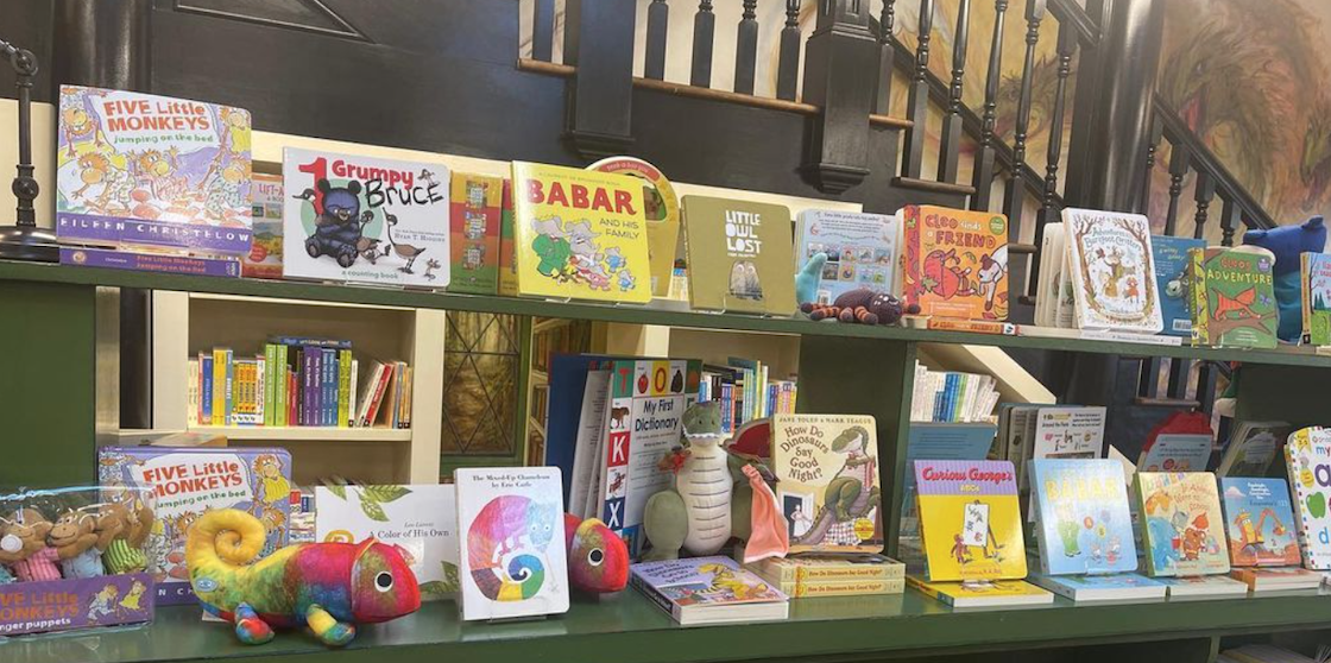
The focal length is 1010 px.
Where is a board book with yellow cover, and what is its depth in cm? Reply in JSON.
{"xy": [579, 234], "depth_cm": 119.2}
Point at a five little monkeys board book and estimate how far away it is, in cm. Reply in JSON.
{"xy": [152, 172], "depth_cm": 103.9}
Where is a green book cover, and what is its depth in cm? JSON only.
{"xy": [739, 256], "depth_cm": 125.9}
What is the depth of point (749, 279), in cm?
125.1
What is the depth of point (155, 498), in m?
1.07
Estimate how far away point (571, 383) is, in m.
1.32
